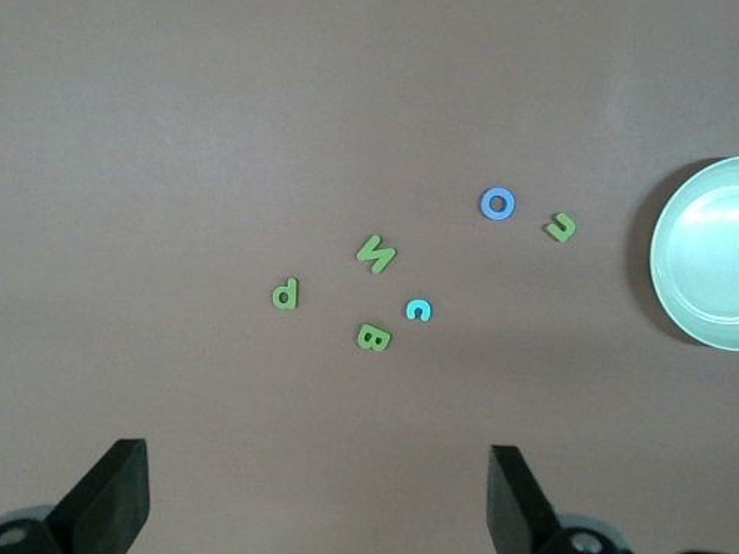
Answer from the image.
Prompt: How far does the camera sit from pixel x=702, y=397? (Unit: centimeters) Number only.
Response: 63.2

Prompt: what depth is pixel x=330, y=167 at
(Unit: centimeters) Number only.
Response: 59.6

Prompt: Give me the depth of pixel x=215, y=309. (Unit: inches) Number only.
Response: 24.2

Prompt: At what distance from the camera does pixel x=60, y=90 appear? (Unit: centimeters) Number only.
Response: 58.3

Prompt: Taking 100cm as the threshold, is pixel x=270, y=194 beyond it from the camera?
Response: no

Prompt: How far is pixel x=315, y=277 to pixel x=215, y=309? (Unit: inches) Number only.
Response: 4.4

